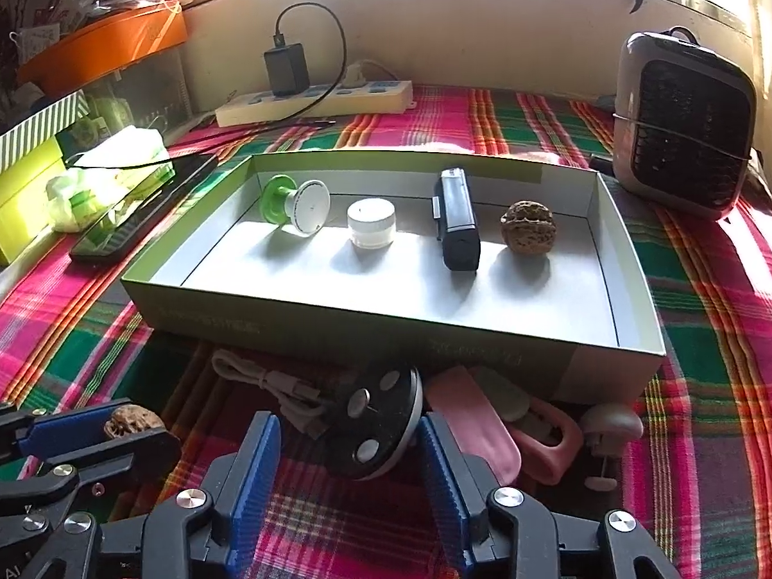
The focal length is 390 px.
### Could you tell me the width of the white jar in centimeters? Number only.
2.6

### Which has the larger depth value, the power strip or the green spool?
power strip

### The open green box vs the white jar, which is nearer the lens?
open green box

